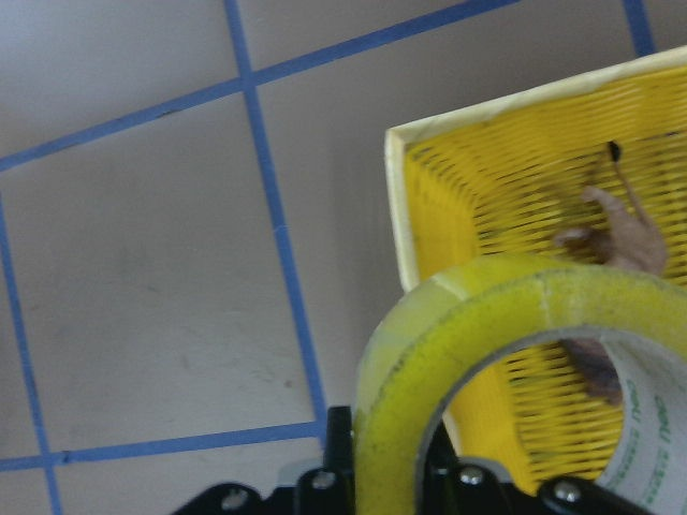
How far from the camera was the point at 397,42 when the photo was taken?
308mm

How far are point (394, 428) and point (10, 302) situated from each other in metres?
0.397

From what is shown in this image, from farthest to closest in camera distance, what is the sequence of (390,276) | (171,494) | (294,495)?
1. (171,494)
2. (390,276)
3. (294,495)

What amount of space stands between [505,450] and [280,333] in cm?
15.5

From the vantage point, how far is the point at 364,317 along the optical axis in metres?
0.319

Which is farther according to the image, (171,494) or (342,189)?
(171,494)

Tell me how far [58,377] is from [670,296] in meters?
0.413

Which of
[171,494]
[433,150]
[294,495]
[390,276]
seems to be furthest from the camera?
[171,494]

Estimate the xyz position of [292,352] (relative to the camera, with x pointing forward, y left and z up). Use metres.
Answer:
(0.333, 0.035, -0.063)

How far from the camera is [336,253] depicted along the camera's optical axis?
32.3 centimetres

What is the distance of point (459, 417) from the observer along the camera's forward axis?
24.5cm

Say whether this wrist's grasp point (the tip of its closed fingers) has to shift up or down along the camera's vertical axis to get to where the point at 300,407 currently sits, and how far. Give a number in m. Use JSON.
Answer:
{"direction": "down", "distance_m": 0.042}

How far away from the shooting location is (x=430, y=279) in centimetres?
15.4

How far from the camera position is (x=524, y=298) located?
11.5cm

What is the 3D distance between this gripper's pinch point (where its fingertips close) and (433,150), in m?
0.152

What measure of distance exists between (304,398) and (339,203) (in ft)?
0.430

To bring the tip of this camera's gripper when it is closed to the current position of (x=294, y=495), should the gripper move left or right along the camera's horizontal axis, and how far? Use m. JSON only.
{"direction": "left", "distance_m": 0.023}

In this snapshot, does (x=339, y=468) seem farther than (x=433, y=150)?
No

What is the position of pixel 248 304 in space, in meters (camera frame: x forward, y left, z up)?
(0.341, 0.066, -0.032)

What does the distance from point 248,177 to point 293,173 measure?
1.29 inches

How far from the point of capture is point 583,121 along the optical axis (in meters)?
0.249

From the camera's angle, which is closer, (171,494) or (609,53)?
(609,53)

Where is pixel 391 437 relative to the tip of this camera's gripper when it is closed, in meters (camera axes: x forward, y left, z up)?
(-0.042, 0.001, 0.015)

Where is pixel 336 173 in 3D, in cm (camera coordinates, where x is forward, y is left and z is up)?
(32.1, 0.6, 5.4)

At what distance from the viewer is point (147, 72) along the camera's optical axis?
1.177 ft

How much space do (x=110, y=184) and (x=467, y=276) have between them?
0.320 metres

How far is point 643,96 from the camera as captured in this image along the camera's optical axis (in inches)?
9.32
